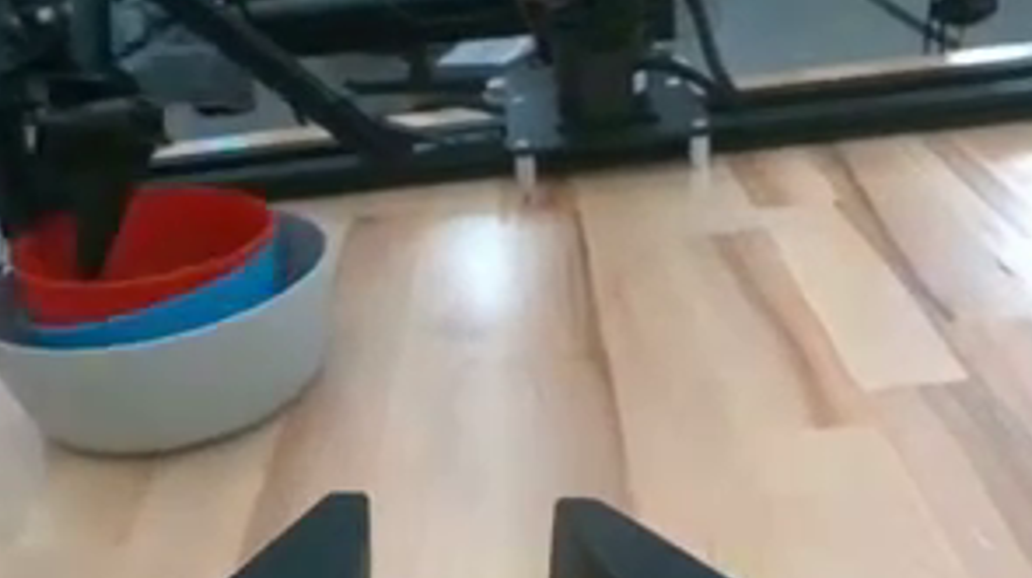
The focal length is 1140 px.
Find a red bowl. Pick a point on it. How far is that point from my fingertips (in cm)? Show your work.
Where the fingertips would meet: at (485, 535), depth ≈ 10.9 cm
Red bowl: at (194, 229), depth ≈ 54.9 cm
Forward = object depth − fingertip depth = 54.9 − 10.9 = 44.0 cm
Right of the fingertips ≈ -9.8 cm
Down from the fingertips ≈ -7.3 cm
Distance = √(forward² + right² + down²) = √(44.0² + (-9.8)² + (-7.3)²) = 45.7 cm
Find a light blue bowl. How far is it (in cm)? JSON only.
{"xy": [239, 289], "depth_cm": 47.1}
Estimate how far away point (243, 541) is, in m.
0.408
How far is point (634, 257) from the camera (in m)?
0.587
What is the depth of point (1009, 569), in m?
0.338
